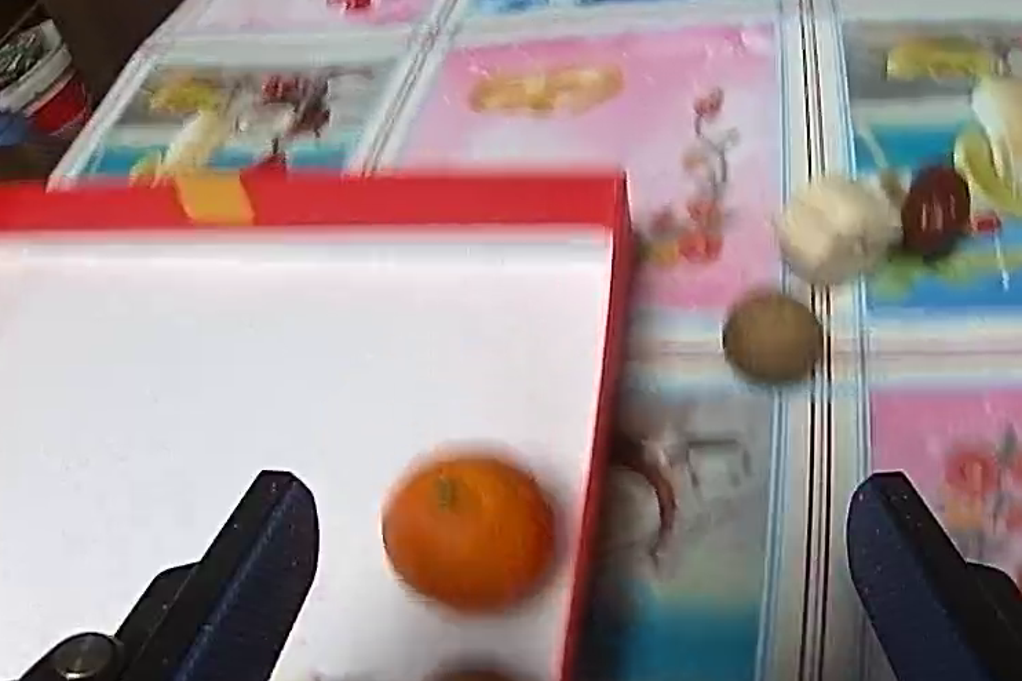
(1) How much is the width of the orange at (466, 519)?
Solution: 3.2 cm
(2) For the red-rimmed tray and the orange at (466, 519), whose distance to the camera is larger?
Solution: The red-rimmed tray
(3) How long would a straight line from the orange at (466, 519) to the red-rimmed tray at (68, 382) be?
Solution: 15.4 cm
